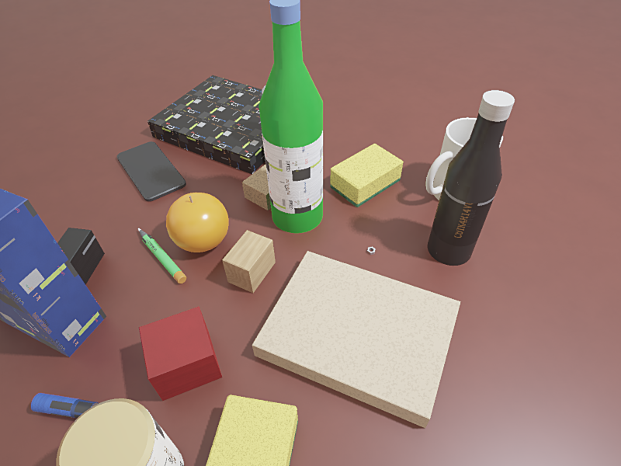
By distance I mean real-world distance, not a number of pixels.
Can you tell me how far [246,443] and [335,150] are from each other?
50.2cm

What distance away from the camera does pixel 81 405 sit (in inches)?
17.89

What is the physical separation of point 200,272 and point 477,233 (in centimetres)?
36.2

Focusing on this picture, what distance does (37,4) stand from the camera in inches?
49.15

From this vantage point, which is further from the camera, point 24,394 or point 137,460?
point 24,394

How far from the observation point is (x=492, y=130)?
45.0cm

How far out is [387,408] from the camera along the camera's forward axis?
453 millimetres

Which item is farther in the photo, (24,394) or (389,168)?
(389,168)

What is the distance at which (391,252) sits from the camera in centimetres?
60.7

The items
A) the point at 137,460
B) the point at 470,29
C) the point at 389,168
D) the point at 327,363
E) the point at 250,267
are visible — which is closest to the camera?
the point at 137,460

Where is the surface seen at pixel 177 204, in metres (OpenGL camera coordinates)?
(-0.174, 0.037, -0.575)

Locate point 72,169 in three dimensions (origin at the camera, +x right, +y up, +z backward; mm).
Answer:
(-401, 107, -743)

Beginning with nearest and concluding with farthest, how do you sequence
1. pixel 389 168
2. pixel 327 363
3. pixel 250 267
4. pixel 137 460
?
pixel 137 460 → pixel 327 363 → pixel 250 267 → pixel 389 168

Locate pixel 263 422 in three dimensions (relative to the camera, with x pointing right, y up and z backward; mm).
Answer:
(-45, -182, -422)

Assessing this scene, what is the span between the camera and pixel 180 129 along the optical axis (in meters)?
0.76

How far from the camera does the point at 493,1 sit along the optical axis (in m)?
1.19

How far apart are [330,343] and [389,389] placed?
7.8 centimetres

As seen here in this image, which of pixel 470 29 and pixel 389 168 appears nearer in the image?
pixel 389 168

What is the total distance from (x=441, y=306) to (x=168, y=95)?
69.2 centimetres

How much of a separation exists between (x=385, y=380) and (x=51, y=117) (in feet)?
2.61

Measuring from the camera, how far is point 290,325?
502 mm

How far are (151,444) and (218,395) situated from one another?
0.14 metres

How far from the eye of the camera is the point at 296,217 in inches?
24.07
